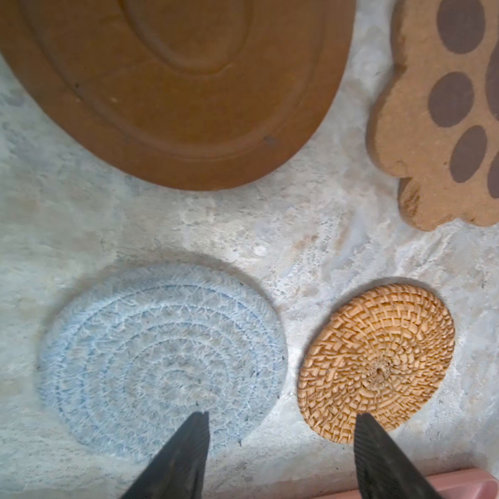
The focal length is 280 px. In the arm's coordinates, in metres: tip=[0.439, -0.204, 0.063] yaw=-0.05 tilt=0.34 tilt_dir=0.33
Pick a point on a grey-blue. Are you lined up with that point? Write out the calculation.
Grey-blue: at (161, 358)
Going straight down, the gripper lands at: (247, 336)
Offset right in the picture ≈ -0.041 m
Offset up in the picture ≈ -0.003 m
Picture right, in the arm's axes = (cos(yaw), sin(yaw)) = (cos(-0.05), sin(-0.05)) = (0.999, -0.050)
Picture up, in the arm's axes = (-sin(yaw), cos(yaw)) = (0.050, 0.999)
Move = offset right × picture right + offset up × picture up = -0.041 × (0.999, -0.050) + (-0.003) × (0.050, 0.999) = (-0.041, -0.001) m
New position = tip + move = (0.439, -0.204) + (-0.041, -0.001) = (0.398, -0.205) m
Distance to move = √((-0.041)² + (-0.001)²) = 0.041 m
Lined up (within 0.02 m)? 0.041 ≥ 0.02, so no
